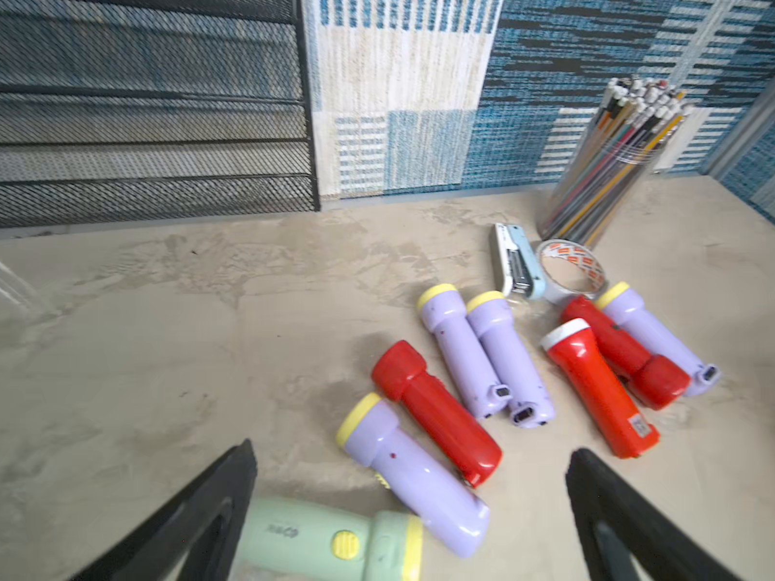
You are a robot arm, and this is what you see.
In the camera on the hand, the lilac flashlight at (452,513) is how much up or down from the gripper center line, in m?
Down by 0.148 m.
Is the lilac flashlight at (452,513) left or right of the gripper, and by how much, in m?
Right by 0.026 m.
tcp to the lilac flashlight at (452,513) along the approach axis, how far
(Unit: m)
0.071 m.
If the gripper moves 0.092 m in the direction it points, is it still short of the red flashlight at (401,376), or not?
Yes.
If the gripper were to line up with the red flashlight at (401,376), would it shift left or right?
Left.
